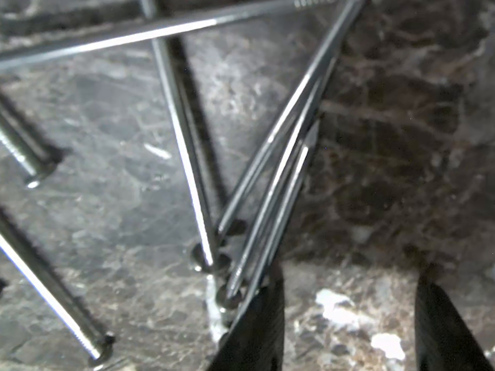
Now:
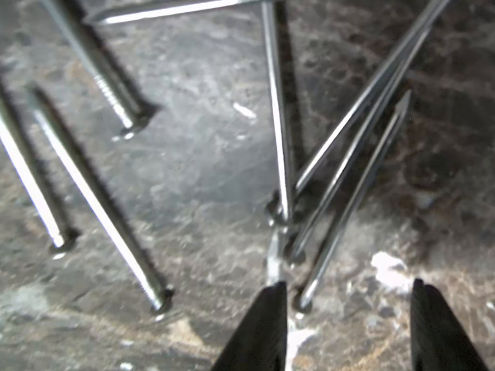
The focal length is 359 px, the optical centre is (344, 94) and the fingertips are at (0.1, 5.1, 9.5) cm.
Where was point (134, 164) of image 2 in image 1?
[51, 210]
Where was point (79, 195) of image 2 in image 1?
out of view
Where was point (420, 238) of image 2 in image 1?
[363, 273]
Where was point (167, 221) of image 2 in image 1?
[95, 268]
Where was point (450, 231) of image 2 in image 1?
[393, 265]
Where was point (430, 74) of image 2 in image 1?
[348, 105]
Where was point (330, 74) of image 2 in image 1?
[242, 109]
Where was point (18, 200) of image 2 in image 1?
out of view
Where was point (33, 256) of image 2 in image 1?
out of view
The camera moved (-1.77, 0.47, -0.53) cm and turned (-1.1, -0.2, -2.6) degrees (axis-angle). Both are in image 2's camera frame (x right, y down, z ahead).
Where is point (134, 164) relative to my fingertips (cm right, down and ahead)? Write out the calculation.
Match in image 1: (51, 210)
Lens distortion: small
Corrected for the turn = (51, 210) rotated by (1.1, 0.2, 2.6) degrees = (50, 189)
Shift in x = 50 - 134 = -84 px
Pixels from centre = 50 - 344 = -294 px
Depth = (focal length · move right - pixels from centre · move ahead) / shift = (359 · (-1.77) - (-294) · (-0.53)) / (-84) = (-635.43 - 155.82) / (-84) = -791.25 / (-84) = 9.4 cm
Right of the camera = (x - centre x) · depth / focal length = (134 - 344) · 9.4 / 359 = -5.5 cm
Down from the camera = (y - centre y) · depth / focal length = (164 - 94) · 9.4 / 359 = 1.8 cm
From the fingertips = (right, down, depth) - fingertips = (-5.5, 1.8, 9.4) - (0.1, 5.1, 9.5) = (-5.6, -3.3, -0.1) cm
Would closing now pinch that exact spot? no
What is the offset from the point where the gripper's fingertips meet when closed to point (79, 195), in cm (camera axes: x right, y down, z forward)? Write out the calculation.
Match in image 1: out of view, so can't triangulate
Depth ≈ 10.0 cm
Right of the camera ≈ -7.4 cm
Down from the camera ≈ 2.6 cm
From the fingertips = (right, down, depth) - fingertips = (-7.4, 2.6, 10.0) - (0.1, 5.1, 9.5) = (-7.5, -2.5, 0.5) cm
Would closing now pinch that exact spot? no
